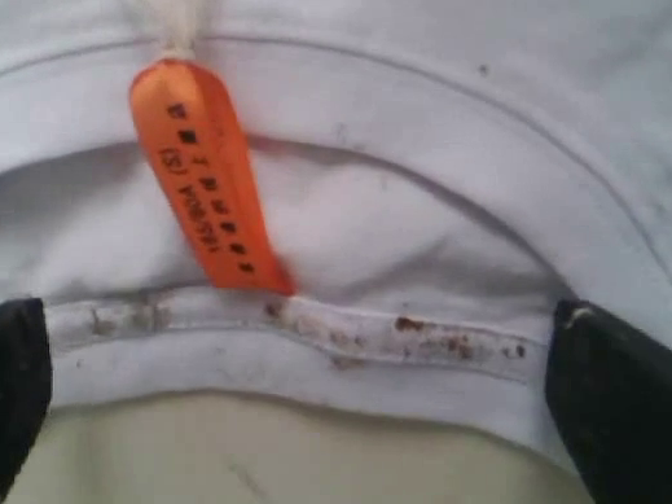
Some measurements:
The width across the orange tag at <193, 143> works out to 16 mm.
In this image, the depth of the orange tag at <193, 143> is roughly 112 mm.
